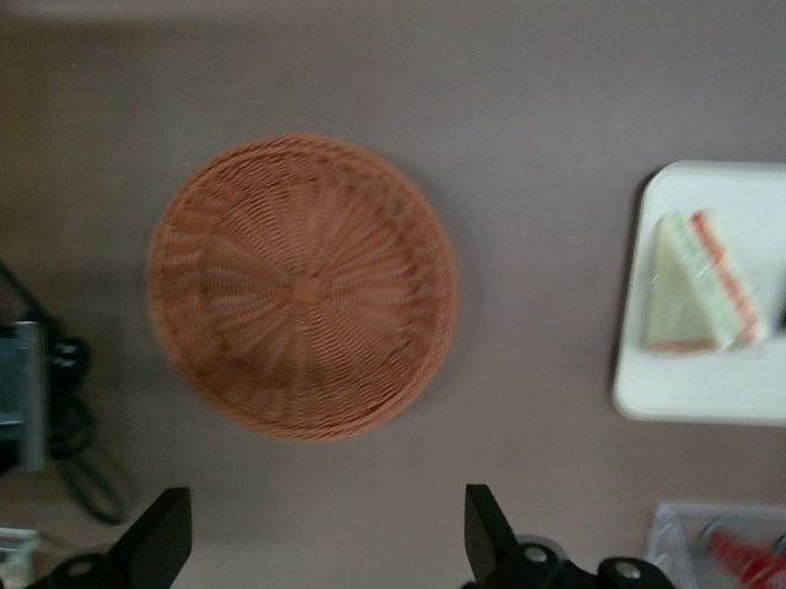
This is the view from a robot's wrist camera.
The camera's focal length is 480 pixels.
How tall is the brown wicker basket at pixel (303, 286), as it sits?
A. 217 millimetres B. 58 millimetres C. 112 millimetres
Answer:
B
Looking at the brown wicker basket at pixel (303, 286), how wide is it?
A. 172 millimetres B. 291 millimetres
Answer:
B
